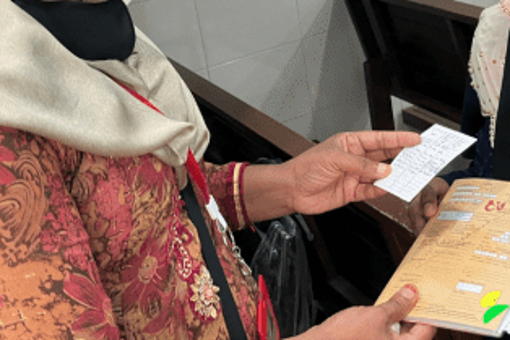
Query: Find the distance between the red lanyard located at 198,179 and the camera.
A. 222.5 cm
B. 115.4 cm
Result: B. 115.4 cm
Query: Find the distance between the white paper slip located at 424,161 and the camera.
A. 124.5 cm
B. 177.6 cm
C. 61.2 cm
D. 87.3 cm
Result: A. 124.5 cm
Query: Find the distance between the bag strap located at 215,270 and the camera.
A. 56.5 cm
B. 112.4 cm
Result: B. 112.4 cm
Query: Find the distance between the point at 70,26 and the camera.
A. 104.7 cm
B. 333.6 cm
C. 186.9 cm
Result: A. 104.7 cm
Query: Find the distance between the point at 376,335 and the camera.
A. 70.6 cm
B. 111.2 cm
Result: B. 111.2 cm
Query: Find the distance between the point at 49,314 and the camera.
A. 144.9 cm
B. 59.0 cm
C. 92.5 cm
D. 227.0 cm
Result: C. 92.5 cm
